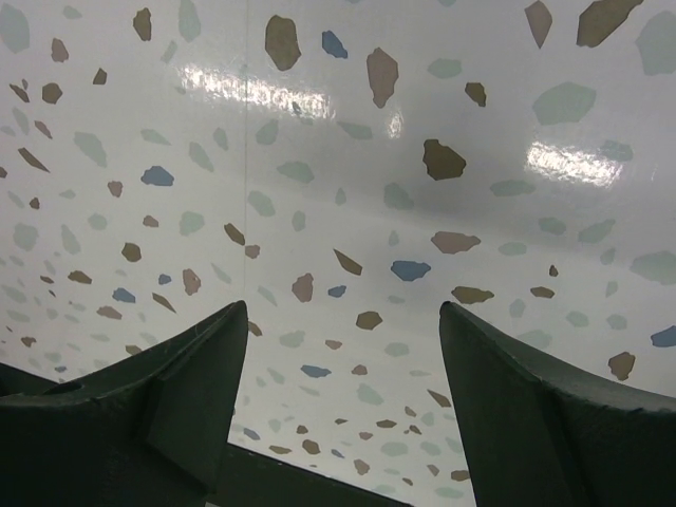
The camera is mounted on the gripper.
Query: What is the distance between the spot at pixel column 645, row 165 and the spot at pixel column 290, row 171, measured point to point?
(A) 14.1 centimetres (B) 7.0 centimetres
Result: (A) 14.1 centimetres
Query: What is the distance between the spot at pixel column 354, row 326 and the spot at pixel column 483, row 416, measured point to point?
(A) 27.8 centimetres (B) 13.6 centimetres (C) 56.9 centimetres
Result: (B) 13.6 centimetres
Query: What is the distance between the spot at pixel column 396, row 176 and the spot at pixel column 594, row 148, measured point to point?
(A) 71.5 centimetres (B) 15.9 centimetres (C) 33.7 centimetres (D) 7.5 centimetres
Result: (D) 7.5 centimetres
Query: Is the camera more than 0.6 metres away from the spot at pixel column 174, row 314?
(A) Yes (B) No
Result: (B) No
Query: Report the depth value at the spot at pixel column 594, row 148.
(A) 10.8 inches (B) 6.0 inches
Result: (B) 6.0 inches
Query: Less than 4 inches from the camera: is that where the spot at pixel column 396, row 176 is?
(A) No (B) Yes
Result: (A) No
